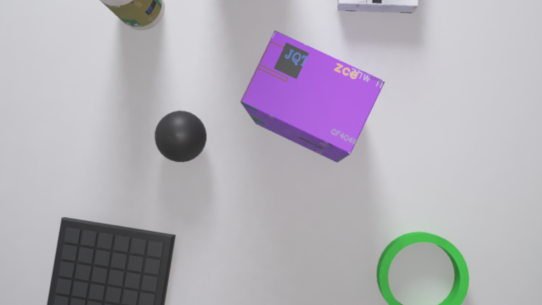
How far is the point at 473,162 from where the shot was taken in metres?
0.659

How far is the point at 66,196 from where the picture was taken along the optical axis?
679 mm

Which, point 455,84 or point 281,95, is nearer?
point 281,95

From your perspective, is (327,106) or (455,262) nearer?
(327,106)

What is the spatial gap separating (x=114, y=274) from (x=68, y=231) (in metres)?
0.072

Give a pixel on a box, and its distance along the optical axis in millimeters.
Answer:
[310, 97], 495 millimeters

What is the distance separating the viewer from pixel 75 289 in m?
0.655

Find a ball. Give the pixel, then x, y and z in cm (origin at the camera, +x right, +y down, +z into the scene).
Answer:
[180, 136], at (-9.5, -1.7, 62.0)

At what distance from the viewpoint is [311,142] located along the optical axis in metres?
0.560

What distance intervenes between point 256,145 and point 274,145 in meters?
0.021

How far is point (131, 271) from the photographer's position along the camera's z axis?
65.6cm

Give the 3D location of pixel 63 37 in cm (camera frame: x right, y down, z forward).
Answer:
(-24.3, -13.4, 69.0)

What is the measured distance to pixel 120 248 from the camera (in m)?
0.655

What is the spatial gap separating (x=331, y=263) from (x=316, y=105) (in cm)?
23.5

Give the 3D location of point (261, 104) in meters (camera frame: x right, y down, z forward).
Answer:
(-0.008, -0.040, 0.496)

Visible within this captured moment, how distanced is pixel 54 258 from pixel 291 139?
0.298 metres

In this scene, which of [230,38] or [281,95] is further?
[230,38]

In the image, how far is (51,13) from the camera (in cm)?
69.3

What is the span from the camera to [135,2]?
1.975ft
